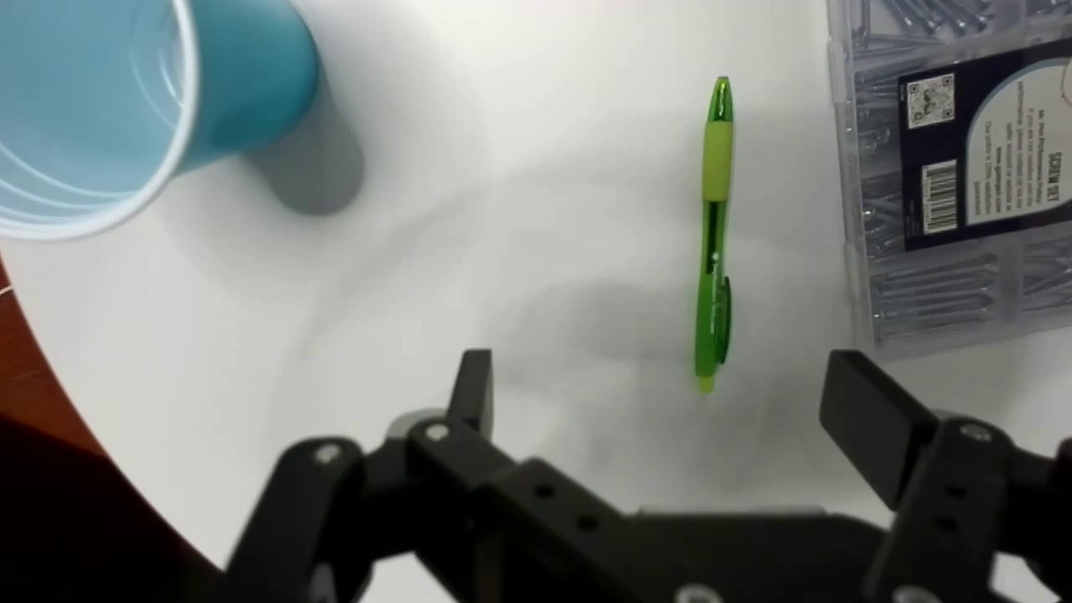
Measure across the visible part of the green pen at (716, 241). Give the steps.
Physical span ≈ 13.5 cm
Edge pixels: (710, 390), (723, 76)
Span in pixels = √((723 − 710)² + (390 − 76)²) = 314 px
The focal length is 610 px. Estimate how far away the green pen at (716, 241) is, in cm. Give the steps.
Distance = focal length × physical span / span in pixels = 610 × 13.5 / 314 = 26.2 cm
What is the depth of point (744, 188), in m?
0.253
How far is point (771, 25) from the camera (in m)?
0.234
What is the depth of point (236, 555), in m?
0.085
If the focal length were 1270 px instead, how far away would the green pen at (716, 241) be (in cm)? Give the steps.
Distance = focal length × physical span / span in pixels = 1270 × 13.5 / 314 = 54.6 cm
